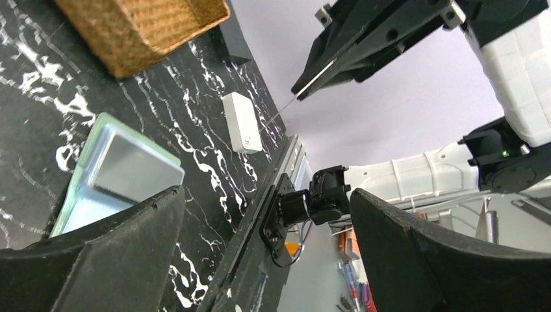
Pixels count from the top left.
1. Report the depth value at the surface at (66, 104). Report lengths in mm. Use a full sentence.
Relative to the camera, the surface at (66, 104) sits at a depth of 243 mm.
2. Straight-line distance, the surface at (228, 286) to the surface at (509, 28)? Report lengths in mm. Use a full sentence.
The estimated distance from the surface at (509, 28) to the surface at (228, 286) is 431 mm.
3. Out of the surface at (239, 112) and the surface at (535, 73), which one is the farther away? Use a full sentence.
In terms of distance to the camera, between the surface at (239, 112) and the surface at (535, 73) the larger belongs to the surface at (239, 112).
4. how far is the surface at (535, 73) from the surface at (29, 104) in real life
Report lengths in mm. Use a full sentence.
The Euclidean distance from the surface at (29, 104) to the surface at (535, 73) measures 492 mm.
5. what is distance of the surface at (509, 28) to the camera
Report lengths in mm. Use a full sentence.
The surface at (509, 28) has a depth from the camera of 275 mm.
